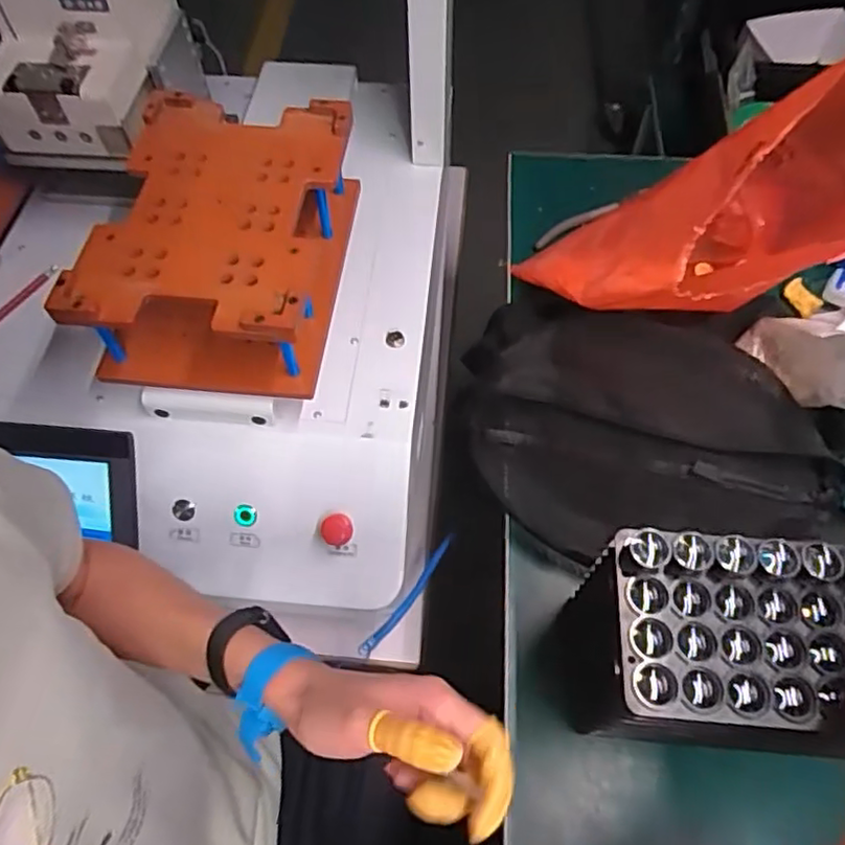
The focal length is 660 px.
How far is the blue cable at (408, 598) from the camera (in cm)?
66.9
